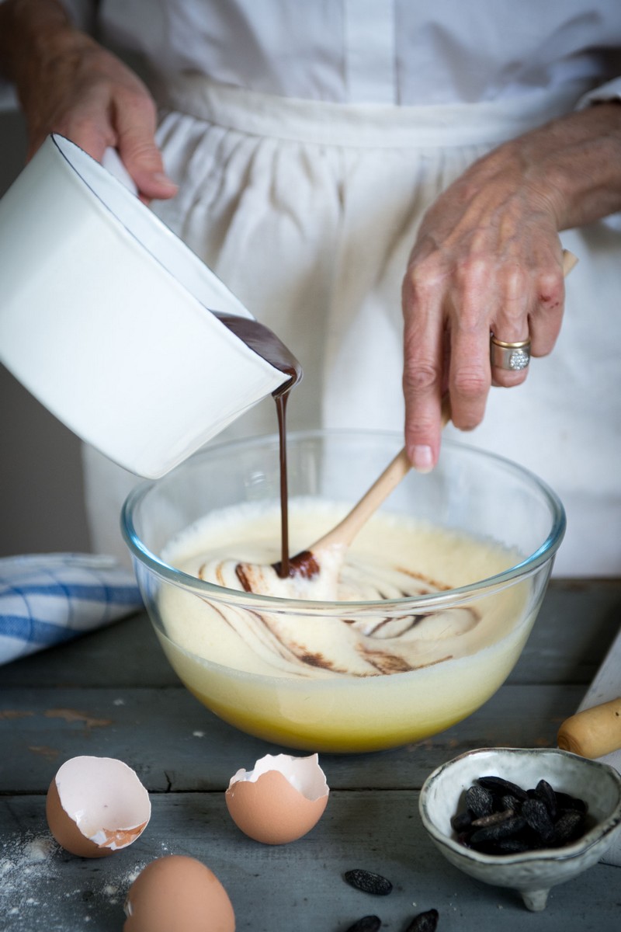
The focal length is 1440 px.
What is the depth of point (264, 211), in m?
0.938
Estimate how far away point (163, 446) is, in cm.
64.3
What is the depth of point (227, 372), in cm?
62.4
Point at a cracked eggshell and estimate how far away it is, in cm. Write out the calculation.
Position in the image: (96, 806)
Edges: (46, 807), (150, 805)
Size in the image = √((150 − 46)² + (807 − 805)²) = 104 px
Physical size ≈ 4.6 cm
Depth = focal length × physical size / size in the image = 1440 × 4.6 / 104 = 63.7 cm
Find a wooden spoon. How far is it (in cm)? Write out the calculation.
Position in the image: (353, 521)
Edges: (252, 588), (577, 258)
Size in the image = √((577 − 252)² + (588 − 258)²) = 463 px
Physical size ≈ 24.8 cm
Depth = focal length × physical size / size in the image = 1440 × 24.8 / 463 = 77.1 cm
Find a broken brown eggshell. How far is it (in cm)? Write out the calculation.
Position in the image: (278, 798)
Edges: (231, 816), (325, 779)
Size in the image = √((325 − 231)² + (816 − 779)²) = 101 px
Physical size ≈ 4.4 cm
Depth = focal length × physical size / size in the image = 1440 × 4.4 / 101 = 62.7 cm
